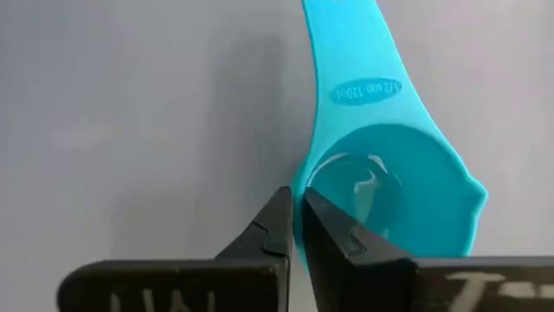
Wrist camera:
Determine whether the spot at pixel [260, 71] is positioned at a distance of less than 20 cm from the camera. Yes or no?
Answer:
Yes.
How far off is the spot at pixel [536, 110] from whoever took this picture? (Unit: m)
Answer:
Measured from the camera, the spot at pixel [536, 110] is 0.149 m away.
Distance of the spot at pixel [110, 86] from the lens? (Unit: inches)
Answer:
Seen from the camera, the spot at pixel [110, 86] lies at a depth of 4.8 in.
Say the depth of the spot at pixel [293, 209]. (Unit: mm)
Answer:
The estimated depth of the spot at pixel [293, 209] from the camera is 91 mm.
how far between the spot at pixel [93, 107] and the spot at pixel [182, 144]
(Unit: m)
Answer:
Straight-line distance, the spot at pixel [93, 107] to the spot at pixel [182, 144]: 0.041 m.
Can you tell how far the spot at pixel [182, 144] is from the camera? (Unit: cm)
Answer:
Relative to the camera, the spot at pixel [182, 144] sits at a depth of 12.5 cm.
